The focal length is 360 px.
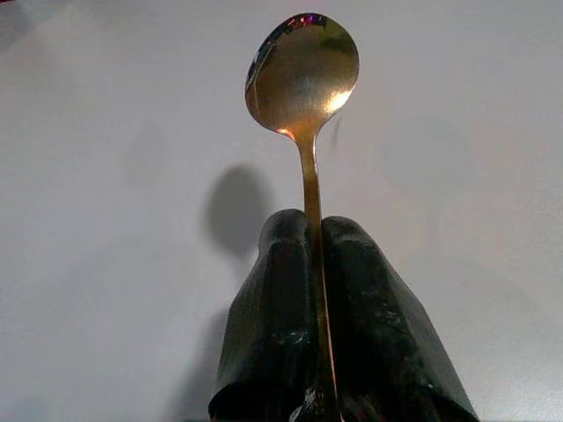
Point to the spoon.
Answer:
[303,74]

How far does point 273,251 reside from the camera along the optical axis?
7.3 centimetres

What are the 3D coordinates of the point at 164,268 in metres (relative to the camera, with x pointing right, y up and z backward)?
(-0.055, -0.029, -0.165)

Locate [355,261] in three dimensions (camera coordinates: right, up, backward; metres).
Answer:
(0.015, -0.011, -0.072)

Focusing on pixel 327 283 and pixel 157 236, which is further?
pixel 157 236

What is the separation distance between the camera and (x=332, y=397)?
68mm

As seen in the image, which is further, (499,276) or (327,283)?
(499,276)

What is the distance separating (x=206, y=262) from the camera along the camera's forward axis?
0.540 feet

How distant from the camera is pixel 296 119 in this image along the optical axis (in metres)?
0.117

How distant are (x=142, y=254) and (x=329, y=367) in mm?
128

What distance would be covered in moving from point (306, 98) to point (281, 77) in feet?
0.034

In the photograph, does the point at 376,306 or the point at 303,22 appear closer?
the point at 376,306

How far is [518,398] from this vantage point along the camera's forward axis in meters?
0.109

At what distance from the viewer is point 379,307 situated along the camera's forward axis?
0.061m

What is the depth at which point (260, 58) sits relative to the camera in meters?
0.119

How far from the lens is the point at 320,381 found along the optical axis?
6.7cm

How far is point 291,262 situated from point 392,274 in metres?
0.020

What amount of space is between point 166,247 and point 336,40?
0.390 ft
